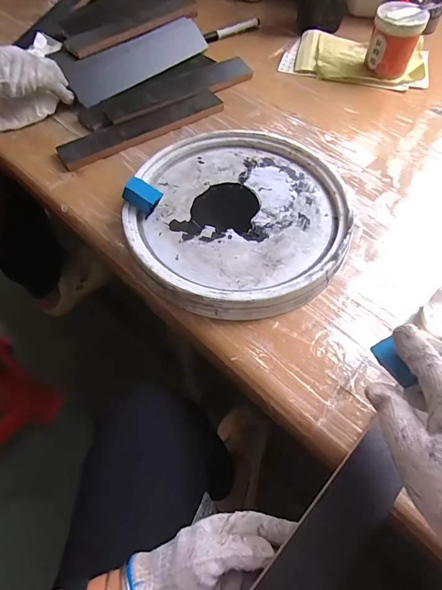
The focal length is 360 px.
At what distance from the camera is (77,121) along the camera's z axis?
2.025ft

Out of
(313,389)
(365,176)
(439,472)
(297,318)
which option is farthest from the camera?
(365,176)

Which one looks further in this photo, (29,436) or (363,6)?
(29,436)

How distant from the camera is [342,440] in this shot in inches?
14.18

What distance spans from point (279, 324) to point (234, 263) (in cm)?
9.2

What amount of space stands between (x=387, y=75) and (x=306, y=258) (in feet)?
1.601

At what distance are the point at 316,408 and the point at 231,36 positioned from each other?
2.572ft

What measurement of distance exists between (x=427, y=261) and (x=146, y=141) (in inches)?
18.03

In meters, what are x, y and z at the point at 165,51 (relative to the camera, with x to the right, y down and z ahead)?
(-0.107, -0.470, 0.705)

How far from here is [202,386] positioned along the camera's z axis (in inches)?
34.11

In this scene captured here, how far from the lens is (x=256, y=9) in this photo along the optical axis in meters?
0.872

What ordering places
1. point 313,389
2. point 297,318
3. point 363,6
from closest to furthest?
point 313,389 → point 297,318 → point 363,6

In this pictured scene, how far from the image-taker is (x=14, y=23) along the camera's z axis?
85.0 cm

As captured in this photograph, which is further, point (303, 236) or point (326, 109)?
point (326, 109)

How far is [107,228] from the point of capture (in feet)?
1.617

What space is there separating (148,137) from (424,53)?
0.581 meters

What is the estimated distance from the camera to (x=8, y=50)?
57.1 centimetres

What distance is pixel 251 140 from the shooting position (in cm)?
55.1

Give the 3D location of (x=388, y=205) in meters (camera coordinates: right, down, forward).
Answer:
(0.244, -0.129, 0.529)

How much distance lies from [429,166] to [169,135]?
16.22 inches

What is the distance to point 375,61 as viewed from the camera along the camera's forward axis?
679 millimetres

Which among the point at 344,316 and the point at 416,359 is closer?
the point at 416,359

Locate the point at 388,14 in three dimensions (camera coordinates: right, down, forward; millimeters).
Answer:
(289, -482, 627)
